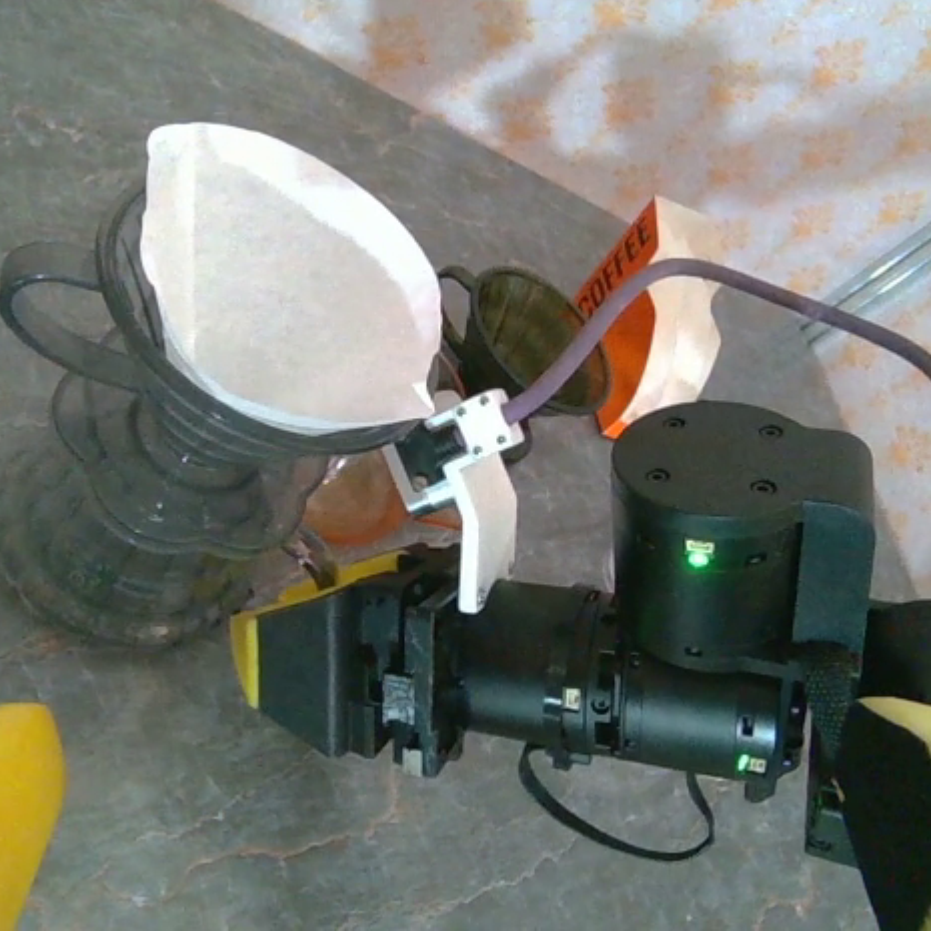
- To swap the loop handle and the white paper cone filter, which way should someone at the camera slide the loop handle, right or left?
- Right
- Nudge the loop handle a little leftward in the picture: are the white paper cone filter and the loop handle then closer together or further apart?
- Further apart
